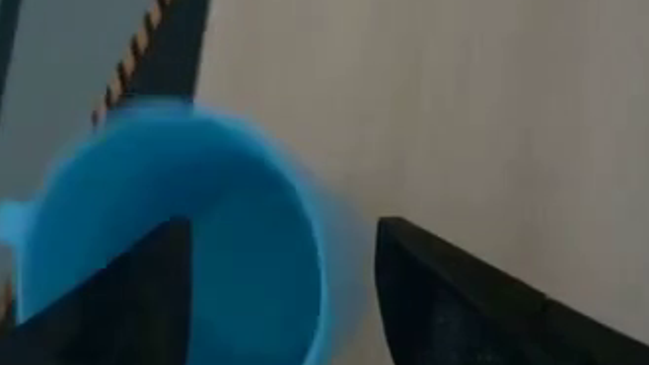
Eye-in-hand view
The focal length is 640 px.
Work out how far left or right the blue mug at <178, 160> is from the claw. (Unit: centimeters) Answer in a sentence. I need to move sideways to line up with the blue mug at <178, 160>, and the move is 2.7 cm left.
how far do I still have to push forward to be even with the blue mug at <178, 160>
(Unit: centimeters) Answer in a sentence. In the gripper's forward direction, the gap from the tips to the blue mug at <178, 160> measures 7.8 cm.
